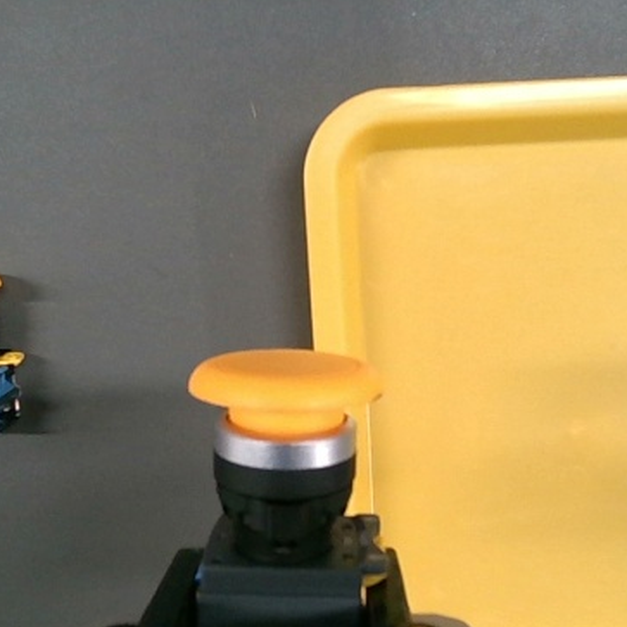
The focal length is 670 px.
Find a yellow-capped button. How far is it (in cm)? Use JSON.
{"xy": [278, 392], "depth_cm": 12.6}
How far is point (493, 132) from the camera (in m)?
0.32
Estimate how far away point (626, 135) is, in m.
0.32
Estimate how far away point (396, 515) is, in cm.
37.1
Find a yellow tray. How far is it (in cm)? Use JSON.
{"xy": [596, 278], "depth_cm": 34.2}
